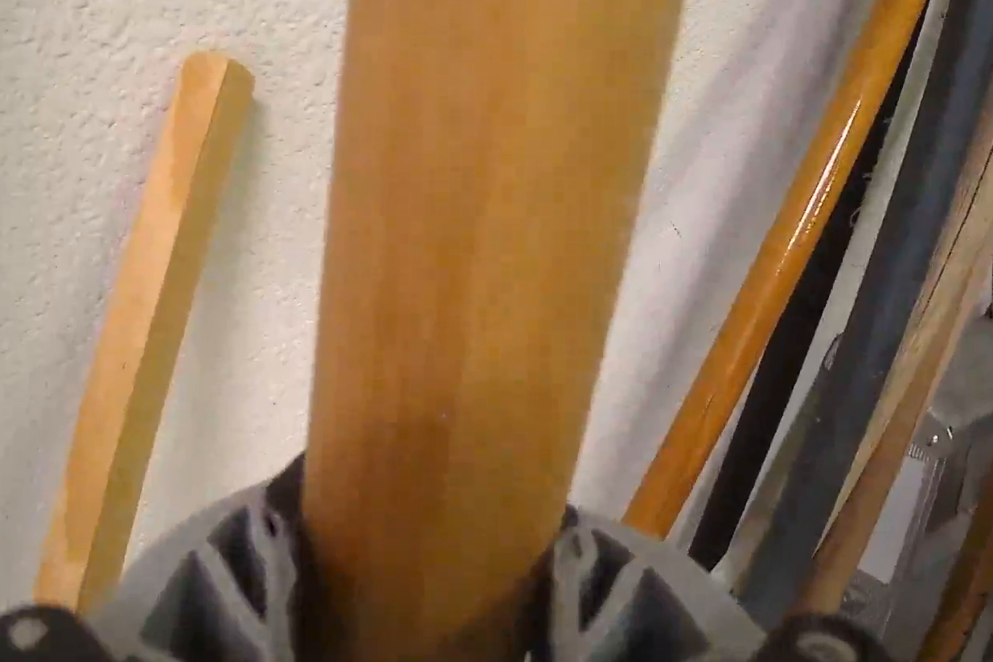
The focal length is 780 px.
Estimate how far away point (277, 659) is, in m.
0.08
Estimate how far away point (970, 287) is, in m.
0.43
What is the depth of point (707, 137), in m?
0.45
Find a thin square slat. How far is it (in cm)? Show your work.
Location: (148, 331)
Opposite edges: (103, 320), (182, 342)
Apparent span = √((182 − 103)² + (342 − 320)²) = 82 px
Physical span ≈ 2.6 cm
Distance = focal length × physical span ÷ apparent span = 780 × 2.6 ÷ 82 = 24.7 cm
